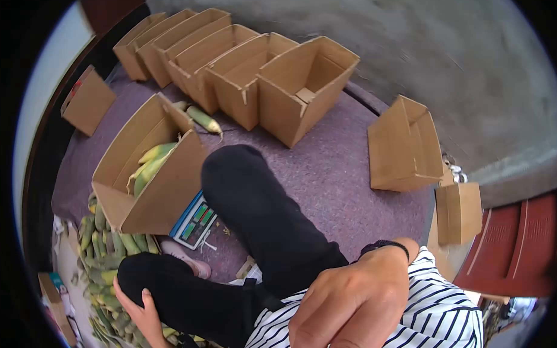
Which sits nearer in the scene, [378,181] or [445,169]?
[378,181]

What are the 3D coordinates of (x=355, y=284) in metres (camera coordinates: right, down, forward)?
(0.044, 0.065, 0.088)

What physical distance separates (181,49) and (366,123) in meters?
0.933

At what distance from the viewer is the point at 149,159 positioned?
490mm

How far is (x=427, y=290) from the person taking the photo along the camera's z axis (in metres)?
0.141

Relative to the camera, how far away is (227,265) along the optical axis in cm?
65.9

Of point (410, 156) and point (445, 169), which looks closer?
point (410, 156)

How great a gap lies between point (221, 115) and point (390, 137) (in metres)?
0.769

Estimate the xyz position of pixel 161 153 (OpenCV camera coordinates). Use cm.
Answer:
(-37.1, -6.5, 49.8)

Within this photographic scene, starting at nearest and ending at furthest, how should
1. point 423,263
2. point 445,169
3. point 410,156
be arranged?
point 423,263
point 410,156
point 445,169

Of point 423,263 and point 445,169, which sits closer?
point 423,263

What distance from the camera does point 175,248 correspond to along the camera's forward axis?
0.633 m

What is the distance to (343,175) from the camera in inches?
30.58

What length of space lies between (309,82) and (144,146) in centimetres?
76.9

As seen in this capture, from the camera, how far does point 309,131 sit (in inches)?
32.60

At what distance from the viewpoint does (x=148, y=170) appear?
42.1 centimetres

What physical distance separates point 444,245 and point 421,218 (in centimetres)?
26.4

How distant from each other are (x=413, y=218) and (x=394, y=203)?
149mm

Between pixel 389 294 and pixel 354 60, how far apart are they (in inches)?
29.26

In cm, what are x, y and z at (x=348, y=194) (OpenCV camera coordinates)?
(30.0, 9.0, 75.5)

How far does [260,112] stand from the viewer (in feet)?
2.339

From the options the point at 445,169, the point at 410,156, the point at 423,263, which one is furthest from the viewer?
the point at 445,169

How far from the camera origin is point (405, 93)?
2.240ft
